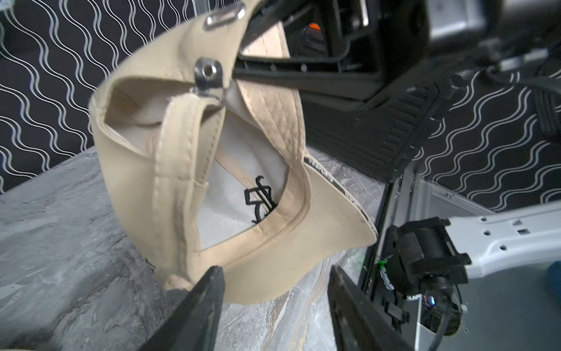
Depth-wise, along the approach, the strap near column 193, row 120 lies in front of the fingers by 2.9 cm.
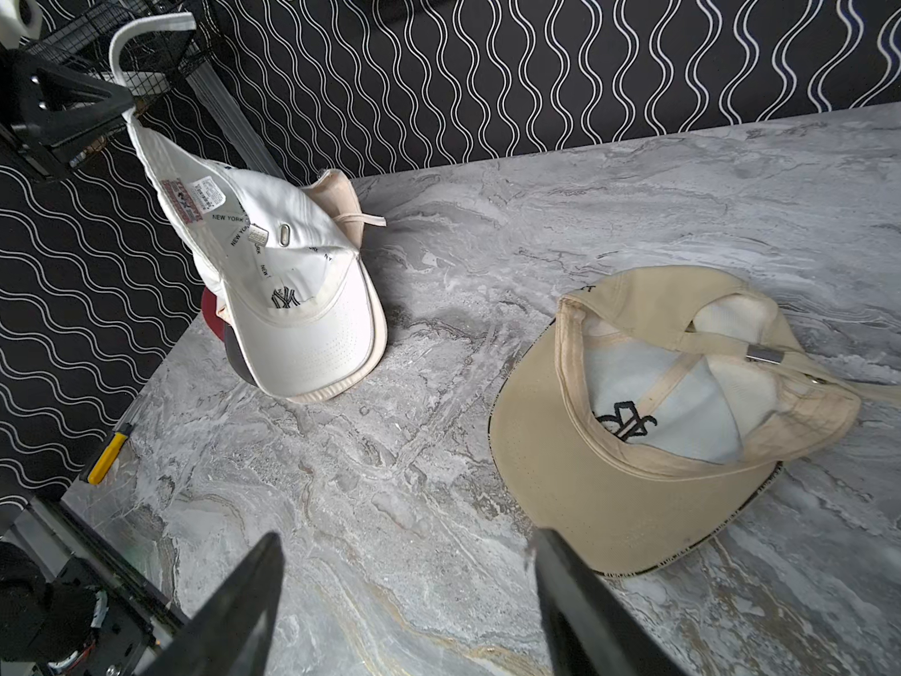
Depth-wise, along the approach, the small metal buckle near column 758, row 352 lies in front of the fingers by 20.2 cm.
